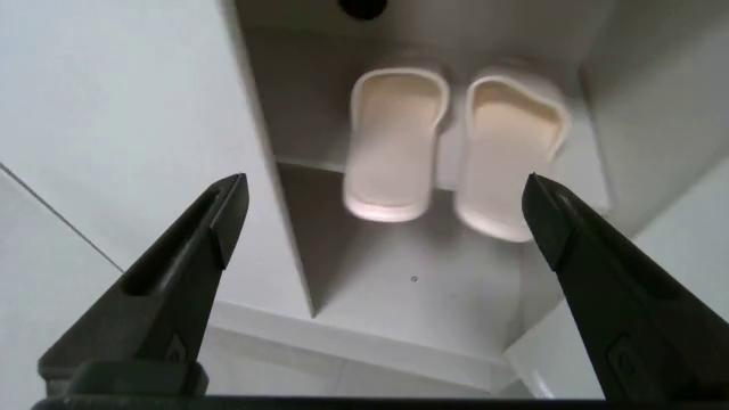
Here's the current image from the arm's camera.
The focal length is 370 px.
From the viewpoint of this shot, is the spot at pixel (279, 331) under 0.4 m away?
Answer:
No.
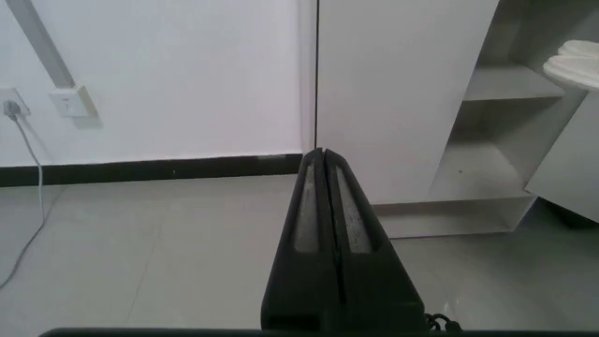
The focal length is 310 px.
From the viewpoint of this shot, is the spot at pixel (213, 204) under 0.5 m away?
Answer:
No.
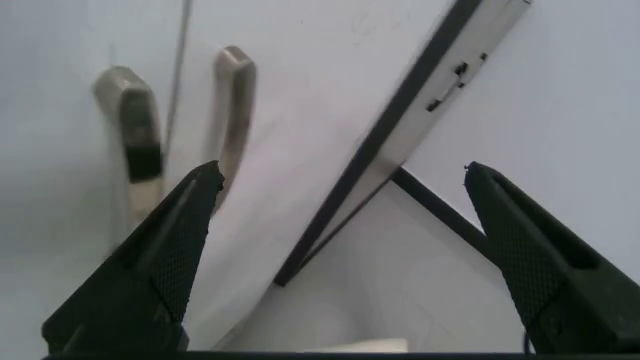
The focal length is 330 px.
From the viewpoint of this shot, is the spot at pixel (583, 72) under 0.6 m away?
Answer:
No.
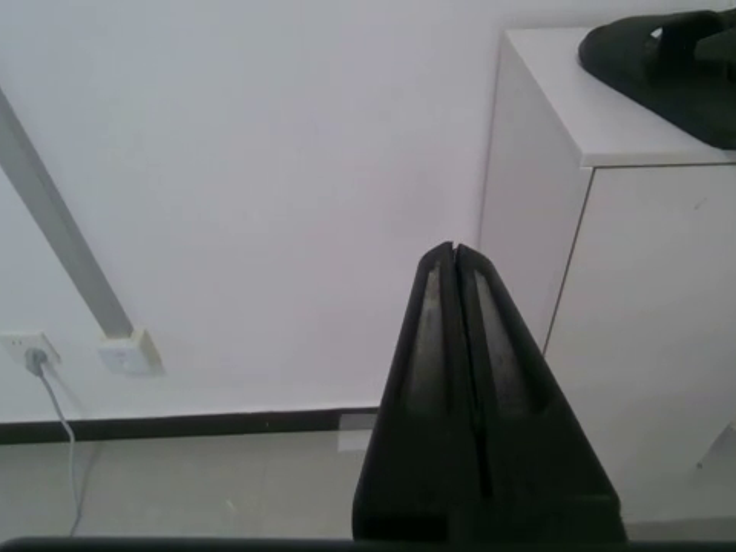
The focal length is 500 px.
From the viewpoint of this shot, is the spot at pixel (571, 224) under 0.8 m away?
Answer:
Yes.
